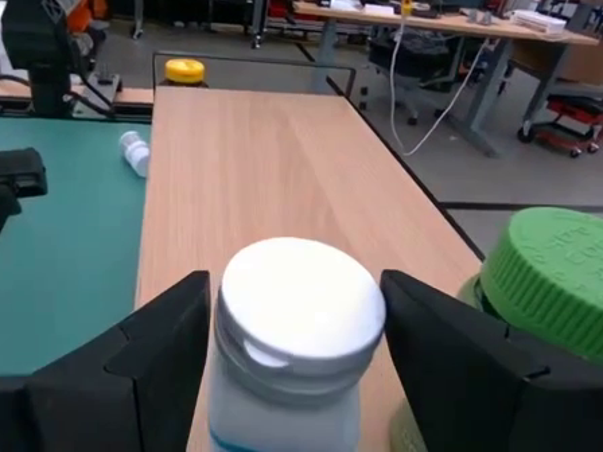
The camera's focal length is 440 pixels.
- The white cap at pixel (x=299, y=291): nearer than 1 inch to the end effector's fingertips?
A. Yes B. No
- A
